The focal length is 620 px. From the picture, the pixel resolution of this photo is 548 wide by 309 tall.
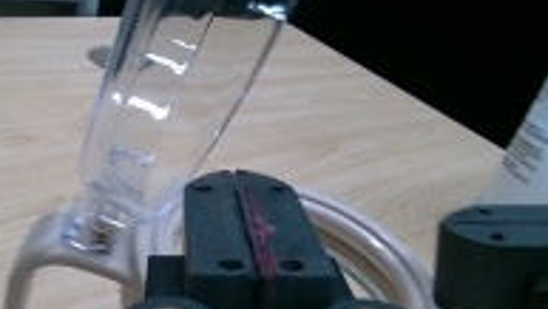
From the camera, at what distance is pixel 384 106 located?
544 millimetres

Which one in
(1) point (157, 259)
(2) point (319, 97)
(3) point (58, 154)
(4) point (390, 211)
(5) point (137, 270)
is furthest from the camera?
(2) point (319, 97)

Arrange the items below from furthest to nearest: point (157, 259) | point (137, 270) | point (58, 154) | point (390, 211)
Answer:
point (390, 211)
point (58, 154)
point (137, 270)
point (157, 259)

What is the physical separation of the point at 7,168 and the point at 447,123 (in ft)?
1.23

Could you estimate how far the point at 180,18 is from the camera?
86 millimetres

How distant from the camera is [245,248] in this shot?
89 millimetres

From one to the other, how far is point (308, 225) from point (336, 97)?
1.444 ft

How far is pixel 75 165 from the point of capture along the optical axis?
0.32 meters

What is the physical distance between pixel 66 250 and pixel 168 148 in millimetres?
53

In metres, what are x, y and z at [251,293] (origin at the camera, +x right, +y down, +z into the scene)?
(-0.003, 0.018, 0.081)

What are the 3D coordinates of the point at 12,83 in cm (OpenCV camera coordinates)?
(-16.8, -4.6, 37.9)

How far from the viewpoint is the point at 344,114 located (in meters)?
0.50

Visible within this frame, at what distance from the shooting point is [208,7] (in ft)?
0.28

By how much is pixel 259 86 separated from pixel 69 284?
0.935 ft

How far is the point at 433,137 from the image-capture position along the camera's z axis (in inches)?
20.20

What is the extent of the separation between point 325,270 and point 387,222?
11.80 inches

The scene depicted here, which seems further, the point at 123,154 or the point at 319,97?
the point at 319,97

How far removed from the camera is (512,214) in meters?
0.15

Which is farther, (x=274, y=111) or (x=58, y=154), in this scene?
(x=274, y=111)

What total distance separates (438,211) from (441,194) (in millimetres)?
26

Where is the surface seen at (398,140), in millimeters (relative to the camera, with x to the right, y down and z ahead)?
(92, -10, 489)

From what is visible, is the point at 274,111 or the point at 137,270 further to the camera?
the point at 274,111

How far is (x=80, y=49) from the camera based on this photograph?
18.00 inches
